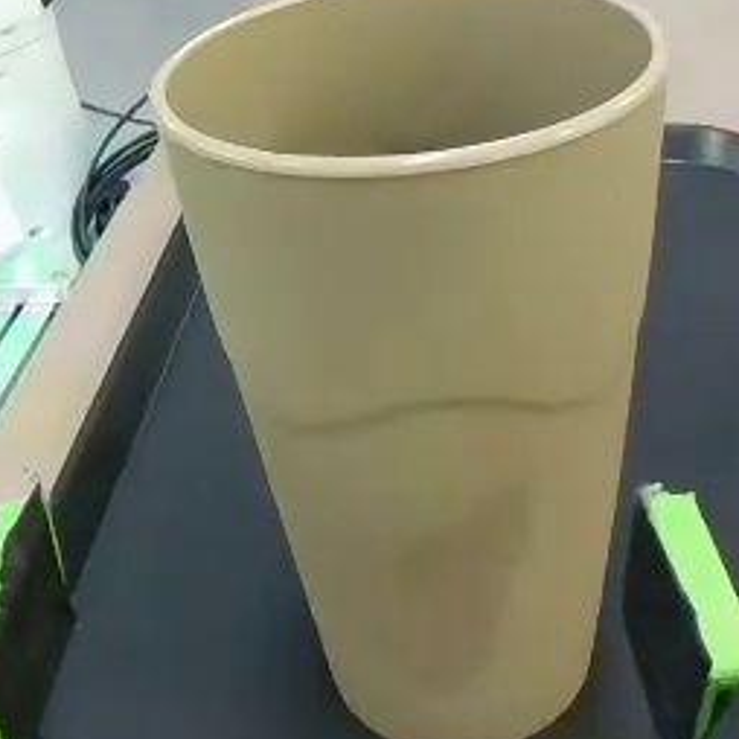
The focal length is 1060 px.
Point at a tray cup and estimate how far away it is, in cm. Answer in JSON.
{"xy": [417, 158], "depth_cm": 13.8}
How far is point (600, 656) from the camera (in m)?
0.243
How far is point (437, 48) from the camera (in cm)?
21.1
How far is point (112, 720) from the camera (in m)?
0.244
